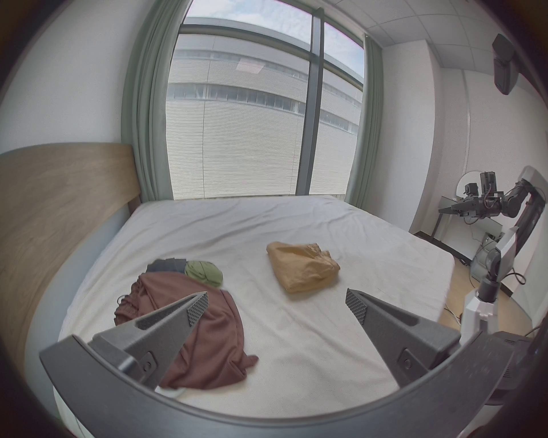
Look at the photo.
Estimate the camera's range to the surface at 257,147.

1.33 meters

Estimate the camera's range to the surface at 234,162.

1.28 meters

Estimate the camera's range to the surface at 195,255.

0.53 meters

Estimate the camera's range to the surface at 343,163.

1.74 meters

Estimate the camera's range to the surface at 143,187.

0.90 meters

